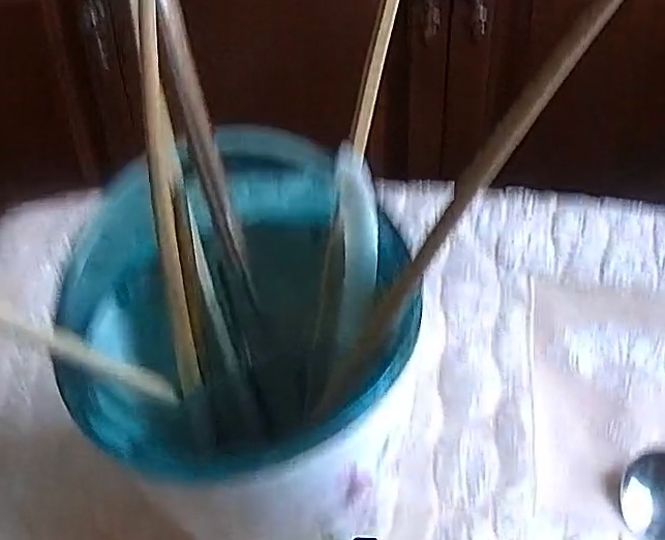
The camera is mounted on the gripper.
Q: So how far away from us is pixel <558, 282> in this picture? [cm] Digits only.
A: 31.3
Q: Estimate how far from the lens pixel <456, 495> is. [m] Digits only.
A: 0.259
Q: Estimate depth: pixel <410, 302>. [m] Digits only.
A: 0.186
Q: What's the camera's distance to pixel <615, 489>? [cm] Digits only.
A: 24.8
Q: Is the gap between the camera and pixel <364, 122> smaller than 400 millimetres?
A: Yes.
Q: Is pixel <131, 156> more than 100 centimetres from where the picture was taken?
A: No.
